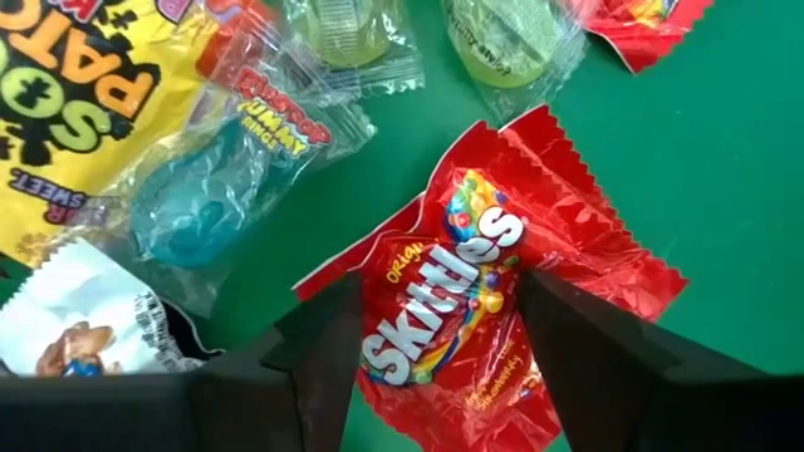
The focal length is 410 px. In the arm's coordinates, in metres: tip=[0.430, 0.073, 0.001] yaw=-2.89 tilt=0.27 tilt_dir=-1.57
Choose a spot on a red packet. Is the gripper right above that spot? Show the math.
Red packet: at (450, 383)
Going straight down, the gripper lands at: (439, 294)
Gap right in the image ≈ 0.003 m
Gap up in the image ≈ -0.022 m
Image right, in the arm's axes = (cos(yaw), sin(yaw)) = (cos(-2.89), sin(-2.89)) = (-0.969, -0.249)
Image up, in the arm's axes = (-sin(yaw), cos(yaw)) = (0.249, -0.969)
Move = gap right × image right + gap up × image up = 0.003 × (-0.969, -0.249) + (-0.022) × (0.249, -0.969) = (-0.008, 0.021) m
Target = tip + move = (0.430, 0.073) + (-0.008, 0.021) = (0.422, 0.094) m
Distance to move = √((-0.008)² + 0.021²) = 0.022 m
Lined up (within 0.02 m)? 0.022 ≥ 0.02, so no
